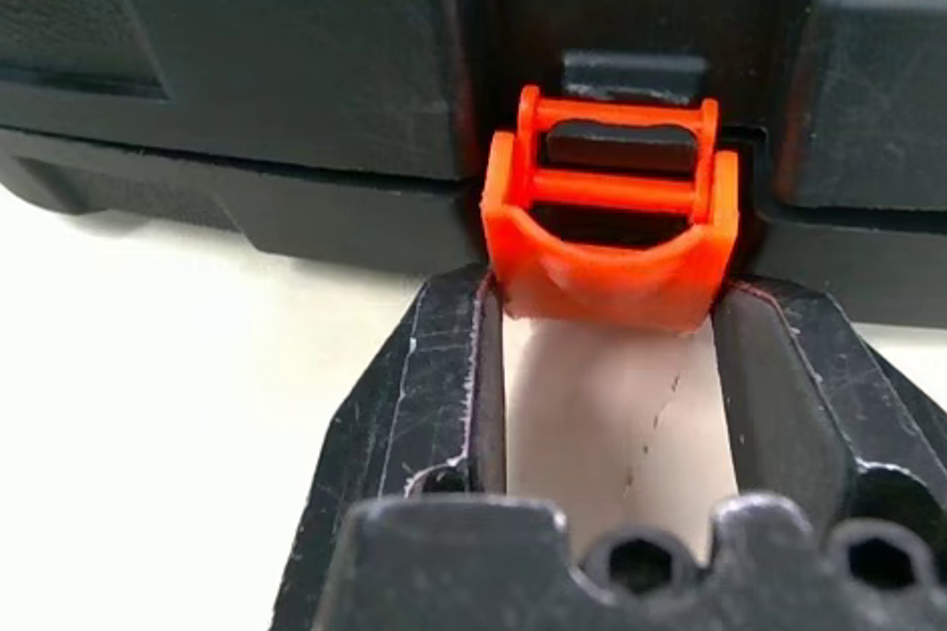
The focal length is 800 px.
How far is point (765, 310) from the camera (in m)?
0.087
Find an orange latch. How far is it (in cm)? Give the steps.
Location: (567, 274)
Endpoints: (483, 199), (738, 219)
Span in pixels = √((738 − 483)² + (219 − 199)²) = 256 px
Real span ≈ 2.7 cm
Depth = focal length × real span / span in pixels = 800 × 2.7 / 256 = 8.4 cm
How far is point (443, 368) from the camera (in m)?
0.073
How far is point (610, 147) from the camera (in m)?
0.085
